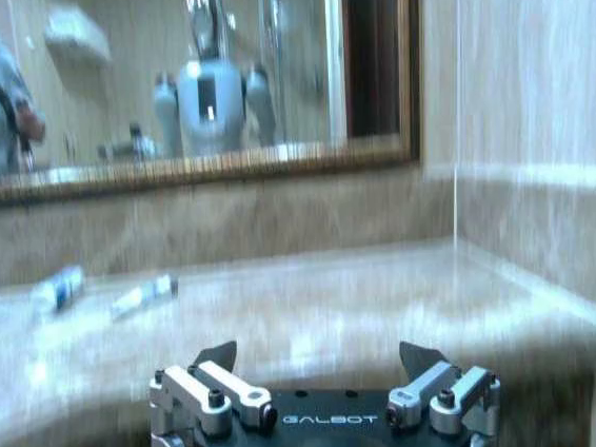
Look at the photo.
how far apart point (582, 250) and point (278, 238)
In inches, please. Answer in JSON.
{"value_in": 19.8}

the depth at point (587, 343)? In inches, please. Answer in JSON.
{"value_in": 14.8}

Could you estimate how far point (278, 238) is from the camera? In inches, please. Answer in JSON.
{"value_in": 28.6}

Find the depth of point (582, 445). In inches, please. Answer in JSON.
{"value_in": 15.5}

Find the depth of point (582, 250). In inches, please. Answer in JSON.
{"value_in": 17.0}

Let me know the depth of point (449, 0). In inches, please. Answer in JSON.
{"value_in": 27.9}

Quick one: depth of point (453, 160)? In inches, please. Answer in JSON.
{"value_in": 28.9}

